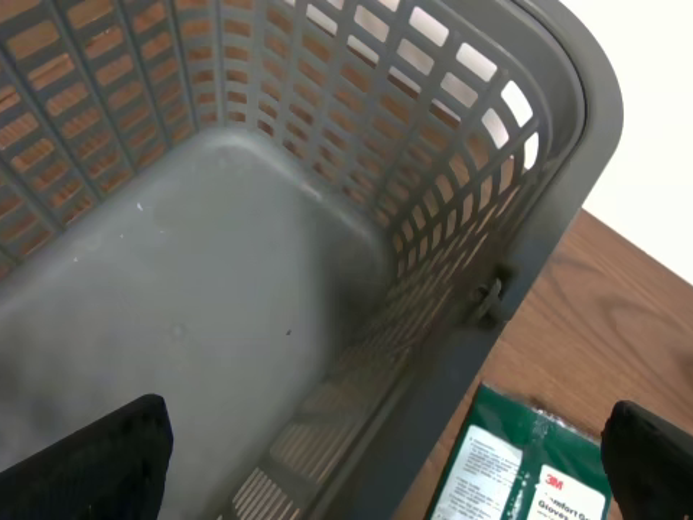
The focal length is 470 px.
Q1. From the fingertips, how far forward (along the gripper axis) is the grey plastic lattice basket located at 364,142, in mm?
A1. 319 mm.

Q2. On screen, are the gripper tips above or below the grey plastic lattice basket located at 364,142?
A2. Below.

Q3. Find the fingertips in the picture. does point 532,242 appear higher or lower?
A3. Higher.

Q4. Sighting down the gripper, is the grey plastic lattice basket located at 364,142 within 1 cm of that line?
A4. No.

